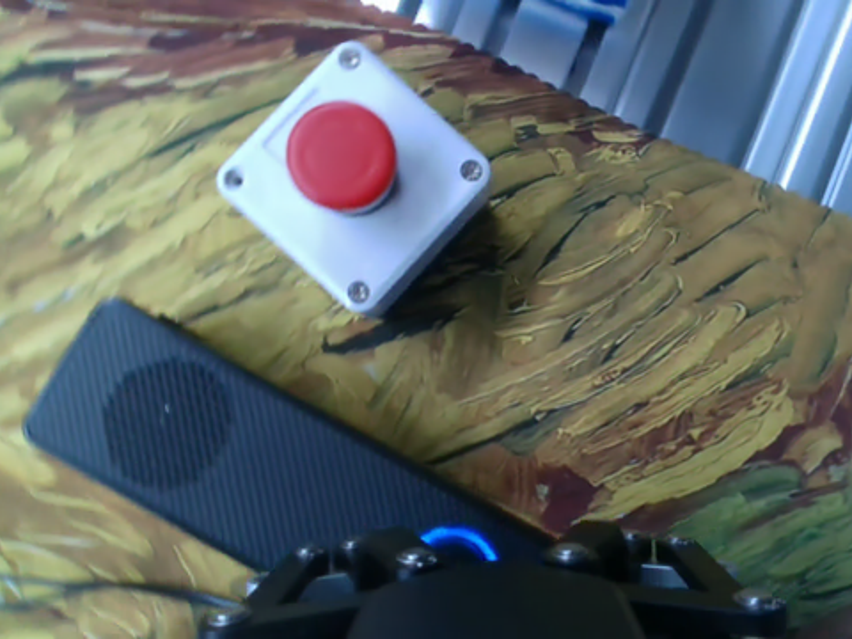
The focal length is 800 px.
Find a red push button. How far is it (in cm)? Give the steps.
Pixel: (354, 173)
Edge pixels: (286, 156), (394, 156)
Size in the image = 394 − 286 = 108 px
Physical size ≈ 3.3 cm
Depth = focal length × physical size ÷ size in the image = 800 × 3.3 ÷ 108 = 24.4 cm
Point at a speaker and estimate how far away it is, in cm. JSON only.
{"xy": [228, 453], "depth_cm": 28.2}
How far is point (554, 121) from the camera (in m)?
0.346
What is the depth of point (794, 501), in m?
0.338
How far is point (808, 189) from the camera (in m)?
0.350
